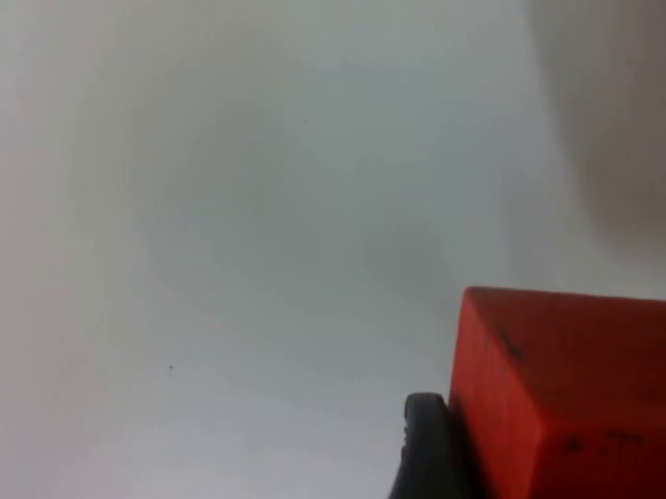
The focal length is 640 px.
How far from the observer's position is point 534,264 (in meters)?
0.228

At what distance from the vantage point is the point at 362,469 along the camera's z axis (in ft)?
0.744

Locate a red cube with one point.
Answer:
(562, 352)

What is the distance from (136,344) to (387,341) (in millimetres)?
92

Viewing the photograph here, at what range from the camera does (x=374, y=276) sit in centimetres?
23.1

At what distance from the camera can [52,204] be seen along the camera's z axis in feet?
0.794

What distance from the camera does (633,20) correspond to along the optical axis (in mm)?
231

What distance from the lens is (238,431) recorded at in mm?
231

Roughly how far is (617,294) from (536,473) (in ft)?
0.557

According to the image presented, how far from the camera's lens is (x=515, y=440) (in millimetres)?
80

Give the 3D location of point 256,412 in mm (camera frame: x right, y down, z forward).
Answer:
(-29, 55, 231)

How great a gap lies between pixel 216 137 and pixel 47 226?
0.072 m

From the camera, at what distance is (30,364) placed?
238 millimetres

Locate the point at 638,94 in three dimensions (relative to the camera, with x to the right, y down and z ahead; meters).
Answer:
(0.107, -0.060, 0.229)

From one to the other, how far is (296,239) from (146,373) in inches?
2.90
